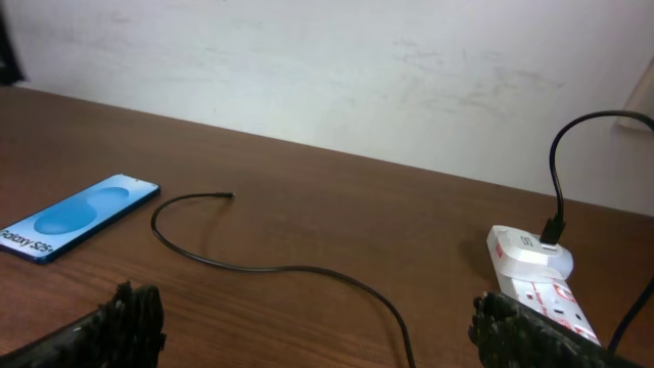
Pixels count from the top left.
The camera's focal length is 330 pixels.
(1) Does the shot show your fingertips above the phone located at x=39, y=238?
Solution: no
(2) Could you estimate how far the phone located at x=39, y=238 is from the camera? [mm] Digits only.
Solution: 328
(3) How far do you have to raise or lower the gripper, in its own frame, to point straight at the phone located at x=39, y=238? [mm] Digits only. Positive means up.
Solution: -116
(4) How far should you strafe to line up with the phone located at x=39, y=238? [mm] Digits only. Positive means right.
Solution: -286
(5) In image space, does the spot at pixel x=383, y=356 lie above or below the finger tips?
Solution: below
